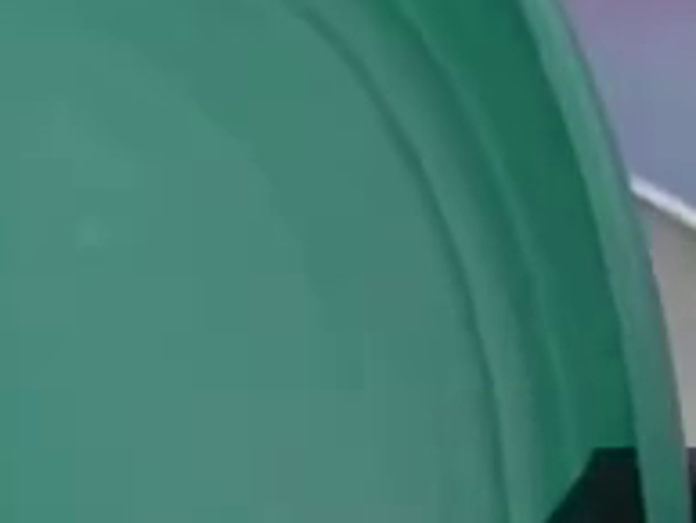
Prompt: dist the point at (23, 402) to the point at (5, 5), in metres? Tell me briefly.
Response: Between the point at (23, 402) and the point at (5, 5), the distance is 0.053 meters.

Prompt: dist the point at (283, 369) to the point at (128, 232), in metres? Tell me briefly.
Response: Between the point at (283, 369) and the point at (128, 232), the distance is 0.029 meters.

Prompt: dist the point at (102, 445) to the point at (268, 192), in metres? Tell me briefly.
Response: Between the point at (102, 445) and the point at (268, 192), the distance is 0.040 meters.

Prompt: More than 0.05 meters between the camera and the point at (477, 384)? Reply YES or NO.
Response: YES

